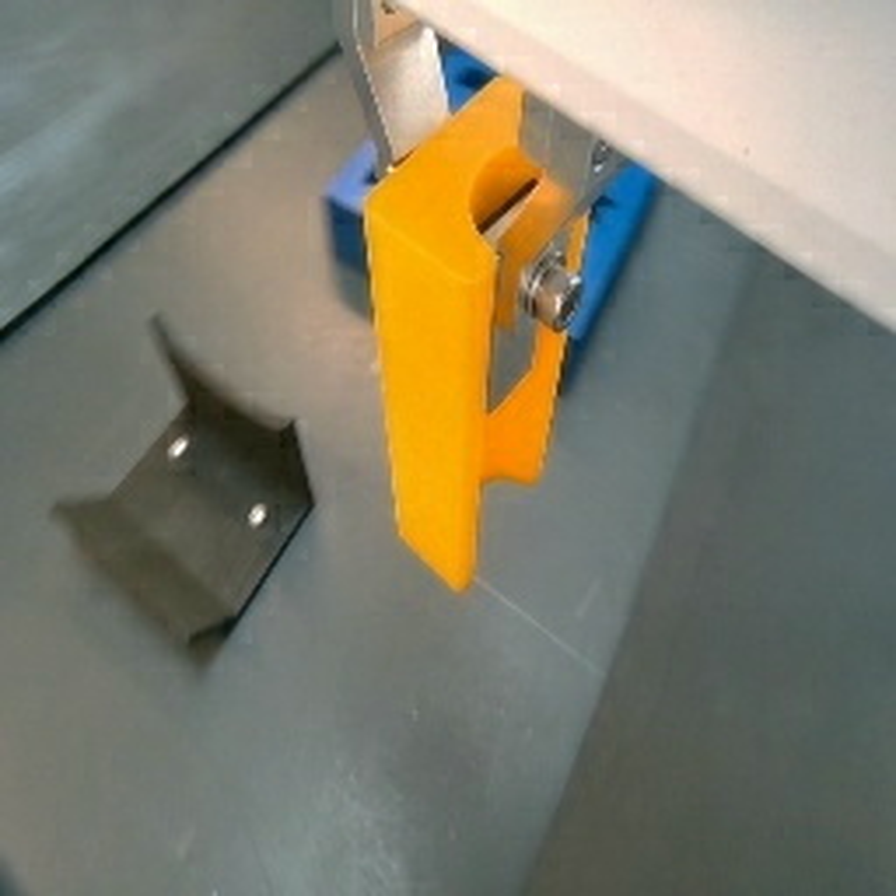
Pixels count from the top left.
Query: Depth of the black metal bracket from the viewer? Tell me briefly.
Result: 37.1 cm or so.
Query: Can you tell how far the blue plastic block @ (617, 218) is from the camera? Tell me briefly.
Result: Somewhere near 44.3 cm.
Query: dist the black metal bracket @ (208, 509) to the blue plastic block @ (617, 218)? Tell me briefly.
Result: Looks like 35.6 cm.
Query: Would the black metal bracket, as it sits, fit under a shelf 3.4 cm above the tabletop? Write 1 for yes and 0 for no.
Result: 0
